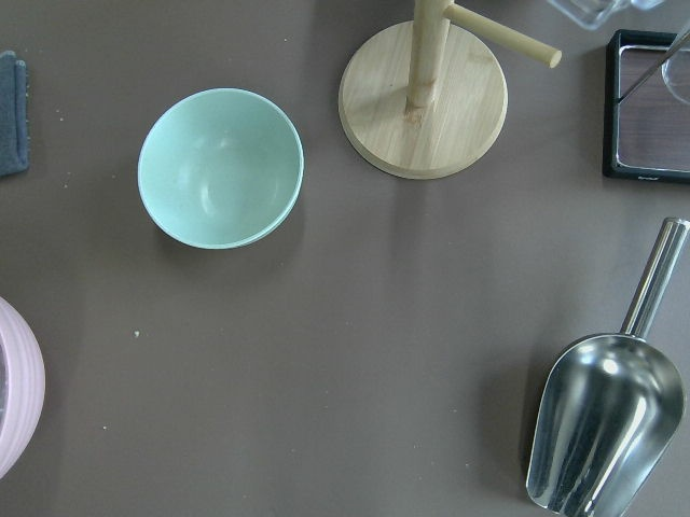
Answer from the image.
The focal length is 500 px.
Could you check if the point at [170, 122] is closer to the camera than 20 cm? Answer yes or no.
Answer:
no
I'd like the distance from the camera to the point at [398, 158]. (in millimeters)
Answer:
435 mm or so.
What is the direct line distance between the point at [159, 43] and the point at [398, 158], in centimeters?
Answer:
Around 26.3 cm, point to point.
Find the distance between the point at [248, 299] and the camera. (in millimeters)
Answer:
Roughly 433 mm.
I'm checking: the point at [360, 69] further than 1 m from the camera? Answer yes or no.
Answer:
no
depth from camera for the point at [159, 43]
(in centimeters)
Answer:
Approximately 48.4 cm.
